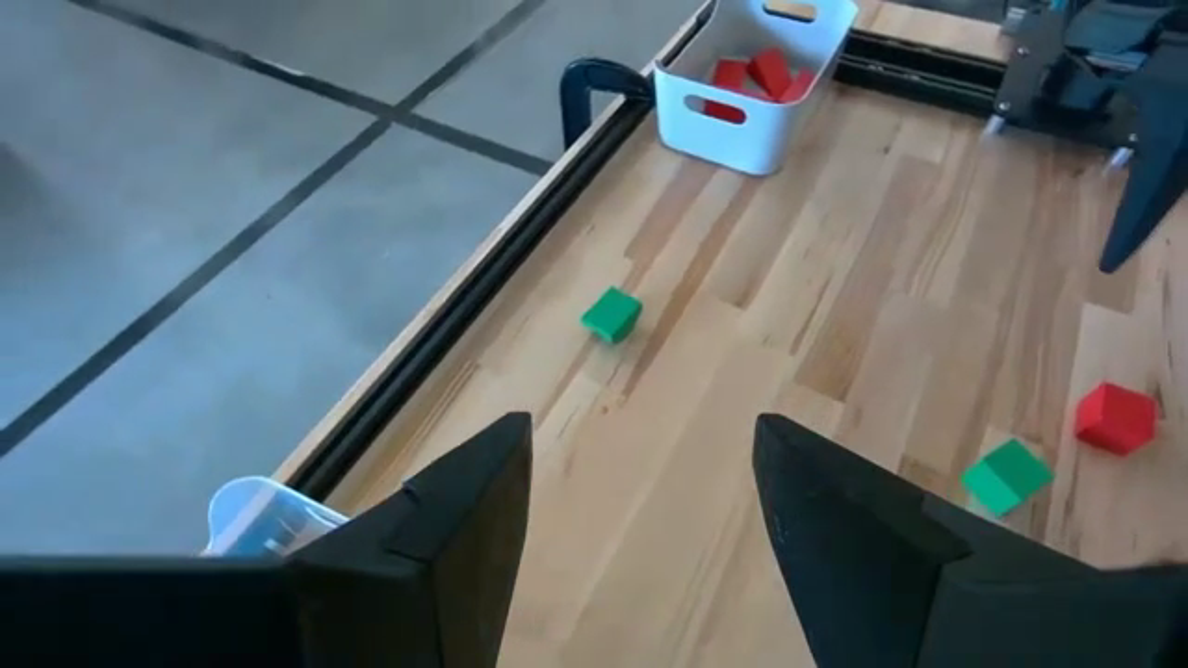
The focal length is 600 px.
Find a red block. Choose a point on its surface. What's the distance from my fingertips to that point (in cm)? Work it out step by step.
Where the fingertips would meet: pixel (653, 445), depth ≈ 11.0 cm
Red block: pixel (1116, 411), depth ≈ 37.6 cm
Ahead = object depth - fingertip depth = 37.6 - 11.0 = 26.6 cm
Right of the fingertips ≈ 31.7 cm
Down from the fingertips ≈ 2.6 cm
Distance = √(ahead² + right² + down²) = √(26.6² + 31.7² + 2.6²) = 41.5 cm
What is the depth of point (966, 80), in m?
0.618
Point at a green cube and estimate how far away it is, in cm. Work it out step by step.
Location: (613, 316)
Opposite edges: (597, 335), (627, 295)
Span in pixels = √((627 - 597)² + (335 - 295)²) = 50 px
True span ≈ 4.0 cm
Depth = focal length × true span / span in pixels = 600 × 4.0 / 50 = 48.0 cm
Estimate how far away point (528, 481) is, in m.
0.098
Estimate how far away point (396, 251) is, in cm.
174.5
